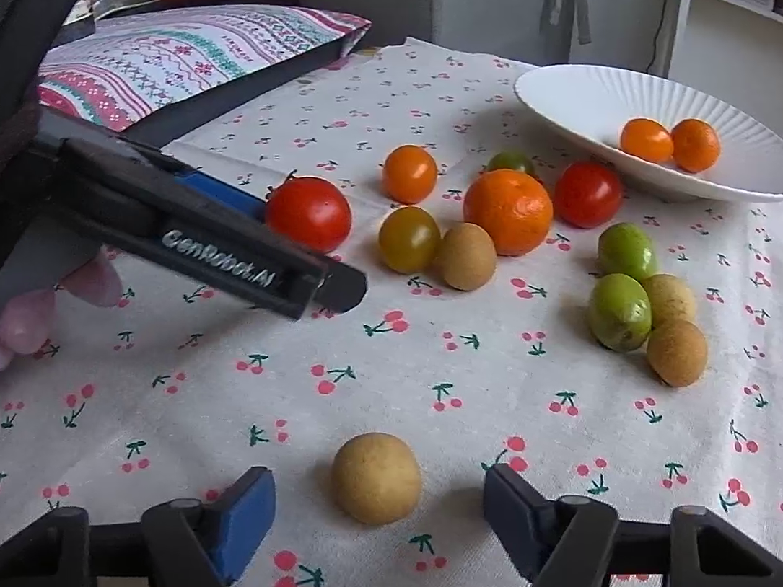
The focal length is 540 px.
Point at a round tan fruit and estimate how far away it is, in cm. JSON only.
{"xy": [377, 479], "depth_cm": 14.5}
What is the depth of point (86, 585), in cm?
6.1
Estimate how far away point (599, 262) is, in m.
0.23
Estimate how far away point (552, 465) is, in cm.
16.6
